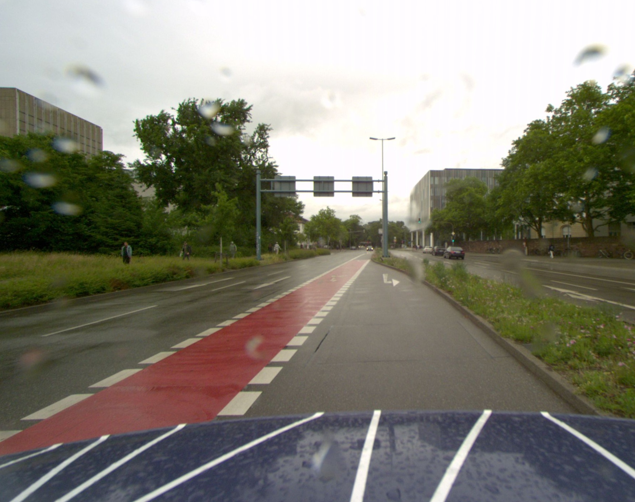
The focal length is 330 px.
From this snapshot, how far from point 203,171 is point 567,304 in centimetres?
3398

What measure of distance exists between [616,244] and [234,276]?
1343 inches

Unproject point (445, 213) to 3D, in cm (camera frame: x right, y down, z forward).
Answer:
(2534, -742, 6014)

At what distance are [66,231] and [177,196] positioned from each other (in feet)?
47.5

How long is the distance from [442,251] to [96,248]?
38.9 metres

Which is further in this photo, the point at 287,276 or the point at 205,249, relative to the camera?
the point at 205,249

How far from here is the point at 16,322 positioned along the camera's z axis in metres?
9.95

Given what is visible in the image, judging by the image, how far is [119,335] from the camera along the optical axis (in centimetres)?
753

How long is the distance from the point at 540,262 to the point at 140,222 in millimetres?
35847

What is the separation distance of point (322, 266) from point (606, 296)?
18.7 m

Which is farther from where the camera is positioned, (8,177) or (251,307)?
(8,177)

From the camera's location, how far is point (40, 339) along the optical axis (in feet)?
25.0

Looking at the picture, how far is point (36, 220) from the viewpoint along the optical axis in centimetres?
2720

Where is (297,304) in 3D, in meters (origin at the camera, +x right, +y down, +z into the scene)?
(-0.46, 1.56, 9.81)

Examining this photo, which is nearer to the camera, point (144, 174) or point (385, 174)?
point (385, 174)

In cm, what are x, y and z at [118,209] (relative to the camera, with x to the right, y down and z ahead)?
(-1532, -333, 2941)

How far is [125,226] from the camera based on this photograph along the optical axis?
29776 mm

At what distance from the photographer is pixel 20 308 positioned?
10741mm

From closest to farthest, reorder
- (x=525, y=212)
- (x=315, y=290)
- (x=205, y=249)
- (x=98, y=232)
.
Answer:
(x=315, y=290)
(x=98, y=232)
(x=205, y=249)
(x=525, y=212)

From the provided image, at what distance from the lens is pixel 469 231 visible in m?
61.9

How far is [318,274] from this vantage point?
19439 millimetres

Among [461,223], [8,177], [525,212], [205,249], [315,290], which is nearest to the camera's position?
[315,290]

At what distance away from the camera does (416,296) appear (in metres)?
10.1
